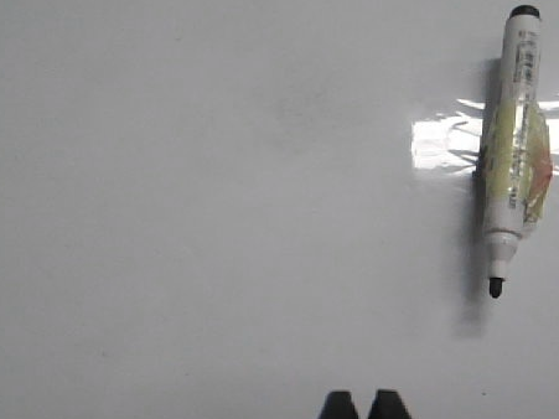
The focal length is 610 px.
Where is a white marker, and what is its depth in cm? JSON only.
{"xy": [511, 151], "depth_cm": 24.3}
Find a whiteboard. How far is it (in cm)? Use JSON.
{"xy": [190, 212], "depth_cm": 26.2}
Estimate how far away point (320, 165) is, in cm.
27.1
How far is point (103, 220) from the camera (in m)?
0.259
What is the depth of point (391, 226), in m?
0.262
